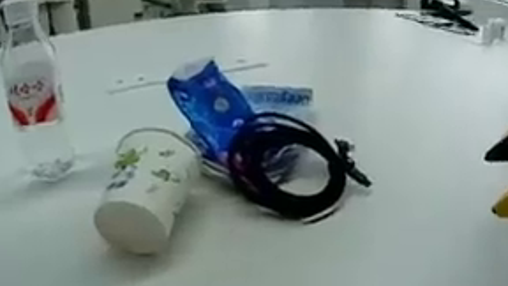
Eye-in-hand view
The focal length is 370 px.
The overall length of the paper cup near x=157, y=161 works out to 10 centimeters.
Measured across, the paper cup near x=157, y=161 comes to 5 centimeters.
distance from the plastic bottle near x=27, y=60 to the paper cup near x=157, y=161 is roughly 15 centimeters
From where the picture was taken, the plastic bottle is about 29 centimeters away.
